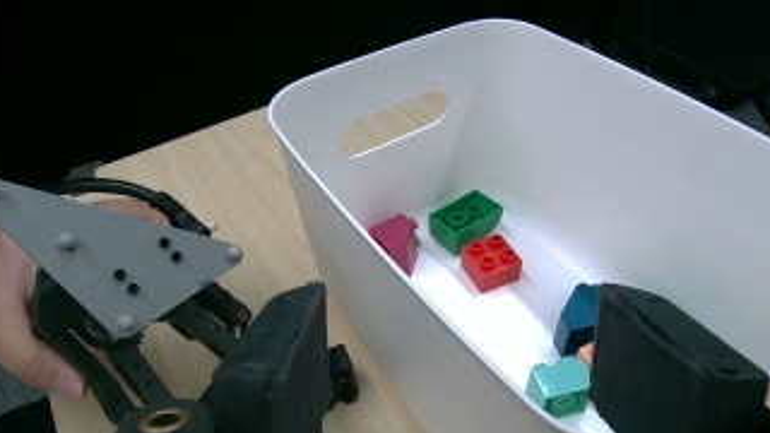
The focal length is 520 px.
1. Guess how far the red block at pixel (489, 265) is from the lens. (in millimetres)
~355 millimetres
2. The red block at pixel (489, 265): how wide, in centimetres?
~3.6 centimetres
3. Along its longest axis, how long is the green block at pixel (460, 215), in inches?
~2.1 inches
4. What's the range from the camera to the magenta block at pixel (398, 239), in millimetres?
~366 millimetres
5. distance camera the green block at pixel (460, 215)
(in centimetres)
~39.0 centimetres
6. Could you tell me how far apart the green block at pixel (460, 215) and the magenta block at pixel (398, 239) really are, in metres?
~0.056 metres
